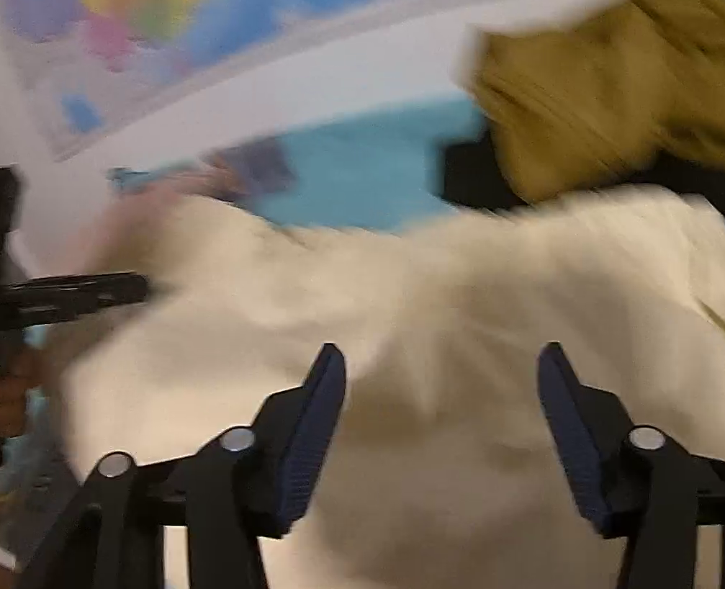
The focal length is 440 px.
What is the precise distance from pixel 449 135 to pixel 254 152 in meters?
0.248

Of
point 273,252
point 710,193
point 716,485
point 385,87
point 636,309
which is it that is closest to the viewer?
point 716,485

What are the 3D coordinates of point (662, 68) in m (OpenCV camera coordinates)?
(0.168, -0.128, 0.187)

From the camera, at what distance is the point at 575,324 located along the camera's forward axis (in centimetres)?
16.2

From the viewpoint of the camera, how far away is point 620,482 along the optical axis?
0.215 feet

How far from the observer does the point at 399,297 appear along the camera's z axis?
0.668ft

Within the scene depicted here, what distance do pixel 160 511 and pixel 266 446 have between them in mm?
26

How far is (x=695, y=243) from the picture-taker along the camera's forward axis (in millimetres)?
145

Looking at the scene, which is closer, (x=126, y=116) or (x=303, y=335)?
(x=303, y=335)

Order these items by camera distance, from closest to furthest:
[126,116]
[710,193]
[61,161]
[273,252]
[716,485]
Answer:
1. [716,485]
2. [710,193]
3. [273,252]
4. [126,116]
5. [61,161]

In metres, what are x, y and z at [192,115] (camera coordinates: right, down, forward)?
(-0.235, -0.228, 0.532)

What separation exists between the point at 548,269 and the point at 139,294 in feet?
0.882

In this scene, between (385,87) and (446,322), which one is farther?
(385,87)

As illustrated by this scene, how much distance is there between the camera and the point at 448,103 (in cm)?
38.7

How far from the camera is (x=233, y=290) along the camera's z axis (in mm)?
260

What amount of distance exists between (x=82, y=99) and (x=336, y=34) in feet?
1.665

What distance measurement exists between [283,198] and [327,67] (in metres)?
0.143

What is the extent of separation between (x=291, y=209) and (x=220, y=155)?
20.1 cm

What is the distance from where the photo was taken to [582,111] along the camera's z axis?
7.76 inches

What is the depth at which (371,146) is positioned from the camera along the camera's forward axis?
0.441m

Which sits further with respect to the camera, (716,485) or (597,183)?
(597,183)

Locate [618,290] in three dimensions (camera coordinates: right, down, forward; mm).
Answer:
(102, 0, 158)

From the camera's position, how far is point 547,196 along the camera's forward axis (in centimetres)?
21.7
